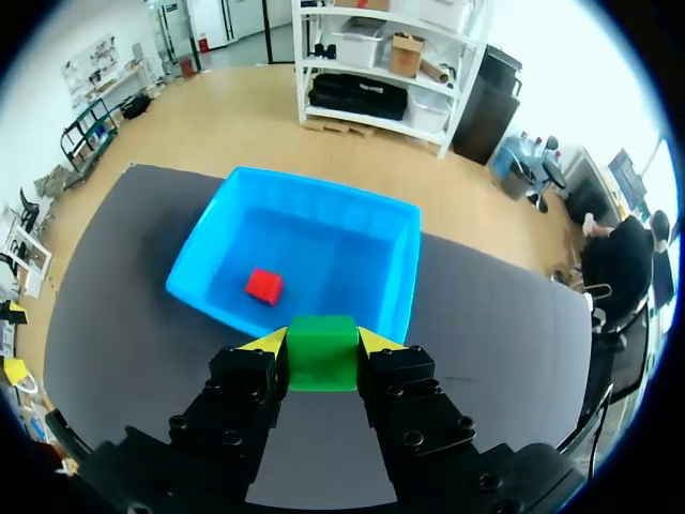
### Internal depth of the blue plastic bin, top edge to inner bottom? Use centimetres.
7 centimetres

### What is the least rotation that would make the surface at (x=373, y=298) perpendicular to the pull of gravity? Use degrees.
2°

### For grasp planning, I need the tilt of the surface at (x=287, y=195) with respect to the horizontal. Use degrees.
85°

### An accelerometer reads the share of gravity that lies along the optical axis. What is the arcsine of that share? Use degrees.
64°

